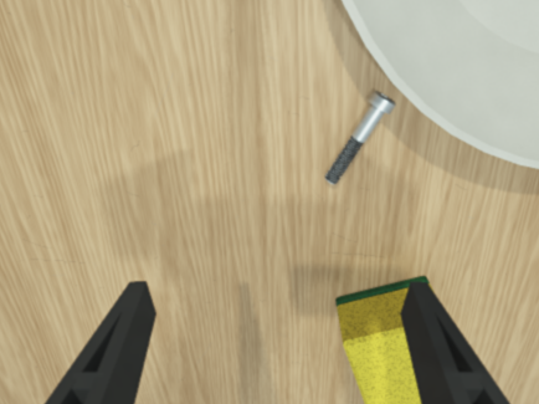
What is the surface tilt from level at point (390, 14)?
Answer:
Roughly 40°
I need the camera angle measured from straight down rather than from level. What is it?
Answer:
Roughly 30°
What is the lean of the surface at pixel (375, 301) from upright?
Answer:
Roughly 4°
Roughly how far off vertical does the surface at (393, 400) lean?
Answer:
Roughly 90°
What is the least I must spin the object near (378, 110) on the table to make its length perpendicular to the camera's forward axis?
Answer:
Roughly 62°
